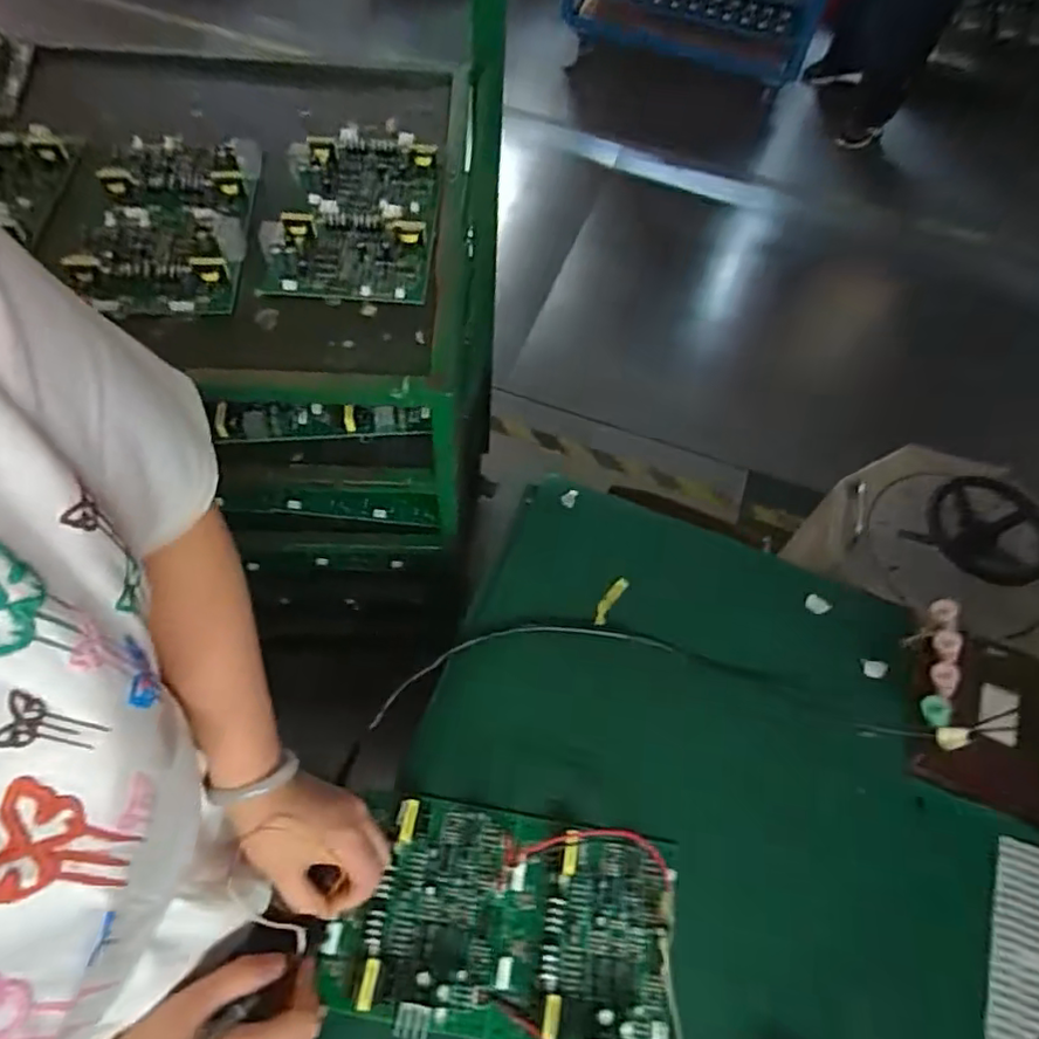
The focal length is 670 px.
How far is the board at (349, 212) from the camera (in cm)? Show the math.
Endpoints: (351, 123), (351, 302)
Real size ≈ 18.1 cm
Apparent size = 302 − 123 = 179 px
Depth = focal length × real size ÷ apparent size = 670 × 18.1 ÷ 179 = 67.7 cm
